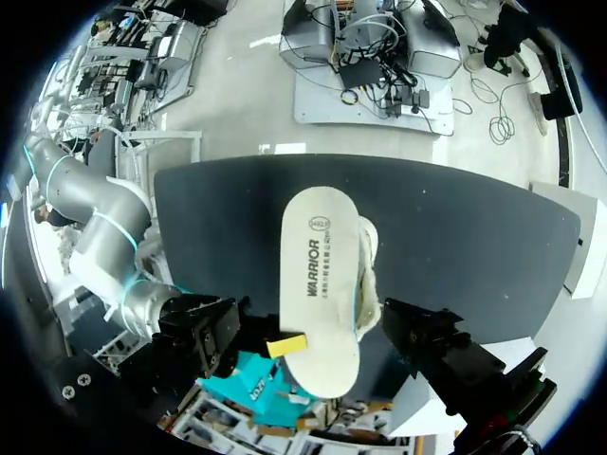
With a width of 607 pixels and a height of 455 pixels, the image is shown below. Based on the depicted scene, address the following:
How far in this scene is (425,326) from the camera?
63 mm

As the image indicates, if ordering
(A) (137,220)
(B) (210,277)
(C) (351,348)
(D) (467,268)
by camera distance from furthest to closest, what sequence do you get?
(B) (210,277)
(D) (467,268)
(A) (137,220)
(C) (351,348)

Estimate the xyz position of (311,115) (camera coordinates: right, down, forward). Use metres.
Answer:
(0.014, -0.590, 0.880)

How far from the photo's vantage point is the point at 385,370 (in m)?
0.397

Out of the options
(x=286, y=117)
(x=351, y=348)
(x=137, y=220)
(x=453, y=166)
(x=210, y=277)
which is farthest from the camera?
(x=286, y=117)

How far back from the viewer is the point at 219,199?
388mm

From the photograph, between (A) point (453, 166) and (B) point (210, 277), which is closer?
(B) point (210, 277)

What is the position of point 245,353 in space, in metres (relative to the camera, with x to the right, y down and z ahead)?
(-0.134, 0.254, 0.354)

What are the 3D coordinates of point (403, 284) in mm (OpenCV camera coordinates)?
(166, 91, 316)

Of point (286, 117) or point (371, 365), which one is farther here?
point (286, 117)

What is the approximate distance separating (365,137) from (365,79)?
309 millimetres

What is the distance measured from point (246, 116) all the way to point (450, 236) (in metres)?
1.247

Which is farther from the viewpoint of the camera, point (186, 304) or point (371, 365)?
point (371, 365)

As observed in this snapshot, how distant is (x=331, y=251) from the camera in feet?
0.536

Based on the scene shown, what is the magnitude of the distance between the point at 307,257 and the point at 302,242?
14 millimetres

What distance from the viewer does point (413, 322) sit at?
0.234 feet

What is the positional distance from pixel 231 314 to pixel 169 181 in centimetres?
51.3

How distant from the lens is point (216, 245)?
430 millimetres

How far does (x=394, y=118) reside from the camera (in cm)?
75.4

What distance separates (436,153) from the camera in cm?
79.9

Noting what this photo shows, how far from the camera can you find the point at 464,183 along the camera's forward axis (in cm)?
23.3

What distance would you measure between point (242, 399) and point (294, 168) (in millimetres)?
572

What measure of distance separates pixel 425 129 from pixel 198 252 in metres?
1.012
